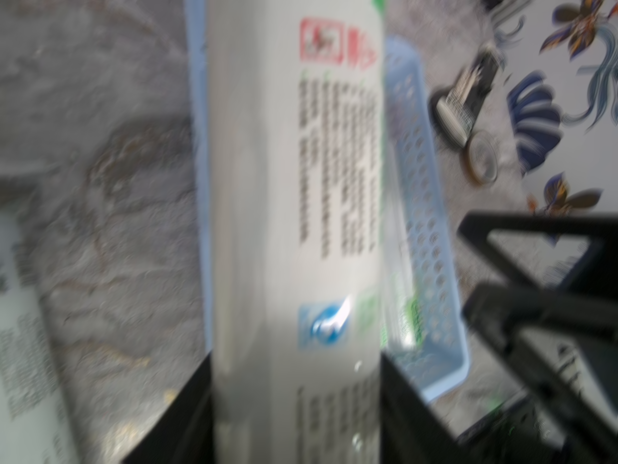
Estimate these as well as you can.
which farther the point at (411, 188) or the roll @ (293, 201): The point at (411, 188).
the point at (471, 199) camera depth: 45 centimetres.
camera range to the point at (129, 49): 22 centimetres.
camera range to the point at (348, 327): 7 centimetres.
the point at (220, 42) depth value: 6 centimetres.
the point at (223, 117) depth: 6 centimetres.
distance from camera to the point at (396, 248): 29 centimetres.
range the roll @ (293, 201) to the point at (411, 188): 29 centimetres.
